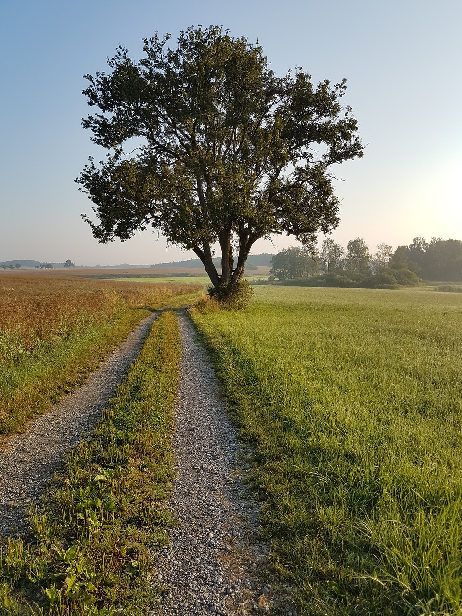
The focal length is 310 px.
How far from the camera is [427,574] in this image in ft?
8.04

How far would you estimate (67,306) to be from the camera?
13.2 meters

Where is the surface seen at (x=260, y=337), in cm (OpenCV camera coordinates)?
(115, 115, 1217)

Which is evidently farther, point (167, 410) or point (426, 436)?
point (167, 410)

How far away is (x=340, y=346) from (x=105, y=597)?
964 centimetres

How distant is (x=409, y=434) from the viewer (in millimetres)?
4727

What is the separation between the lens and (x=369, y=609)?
7.64ft

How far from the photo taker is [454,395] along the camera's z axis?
21.2ft

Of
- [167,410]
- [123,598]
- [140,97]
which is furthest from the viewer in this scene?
[140,97]

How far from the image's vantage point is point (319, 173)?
21.8 m

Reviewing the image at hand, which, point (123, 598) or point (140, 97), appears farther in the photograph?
point (140, 97)

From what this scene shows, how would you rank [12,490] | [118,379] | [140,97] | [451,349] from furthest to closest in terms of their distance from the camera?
[140,97]
[451,349]
[118,379]
[12,490]

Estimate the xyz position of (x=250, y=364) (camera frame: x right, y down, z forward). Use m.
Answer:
(0.53, 1.56, 8.73)

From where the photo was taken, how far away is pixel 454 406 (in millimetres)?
5906

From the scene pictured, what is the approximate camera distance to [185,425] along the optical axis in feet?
18.7

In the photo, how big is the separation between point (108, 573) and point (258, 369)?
5.80 meters

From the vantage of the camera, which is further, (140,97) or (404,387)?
(140,97)

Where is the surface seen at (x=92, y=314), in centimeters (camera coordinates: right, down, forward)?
(-666, 34, 1509)

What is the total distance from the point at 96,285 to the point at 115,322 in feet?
116

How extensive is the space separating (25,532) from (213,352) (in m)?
7.88

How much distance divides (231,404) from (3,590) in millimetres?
4464

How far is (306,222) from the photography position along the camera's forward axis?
21.6 metres

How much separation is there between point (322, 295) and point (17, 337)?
134 feet
